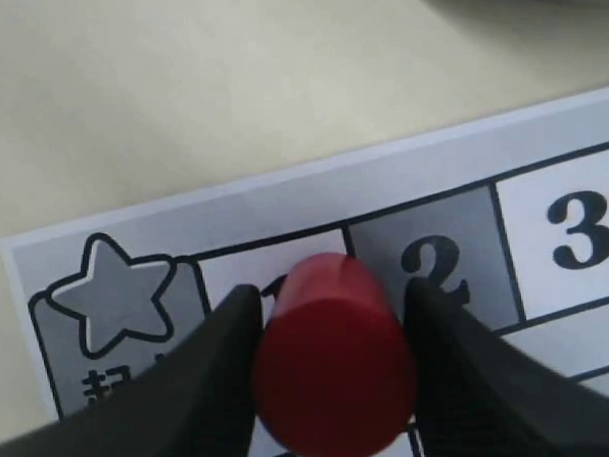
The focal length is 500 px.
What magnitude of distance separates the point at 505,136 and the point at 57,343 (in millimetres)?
151

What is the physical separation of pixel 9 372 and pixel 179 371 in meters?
0.113

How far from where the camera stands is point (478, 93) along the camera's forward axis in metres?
0.149

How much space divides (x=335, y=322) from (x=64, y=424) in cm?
5.2

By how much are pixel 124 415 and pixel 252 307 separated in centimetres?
4.4

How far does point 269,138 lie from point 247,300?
0.200 feet

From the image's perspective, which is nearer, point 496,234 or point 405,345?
point 405,345

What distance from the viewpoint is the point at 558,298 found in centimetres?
15.6

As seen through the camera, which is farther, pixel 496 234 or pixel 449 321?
pixel 496 234

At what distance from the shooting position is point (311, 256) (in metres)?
0.156

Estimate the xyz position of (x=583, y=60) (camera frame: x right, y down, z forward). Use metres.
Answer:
(0.083, -0.050, 0.147)

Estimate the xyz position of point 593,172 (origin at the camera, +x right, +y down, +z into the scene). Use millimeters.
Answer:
(87, -17, 151)

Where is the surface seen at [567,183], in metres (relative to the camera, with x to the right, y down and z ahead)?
(0.079, -0.014, 0.151)

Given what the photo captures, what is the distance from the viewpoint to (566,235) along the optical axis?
15.4 cm

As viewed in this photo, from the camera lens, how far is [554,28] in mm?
146

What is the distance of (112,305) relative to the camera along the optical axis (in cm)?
16.0

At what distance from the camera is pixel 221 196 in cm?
15.4

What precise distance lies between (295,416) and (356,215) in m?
0.068

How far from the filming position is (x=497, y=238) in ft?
0.506

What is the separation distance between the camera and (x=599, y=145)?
15.0 centimetres
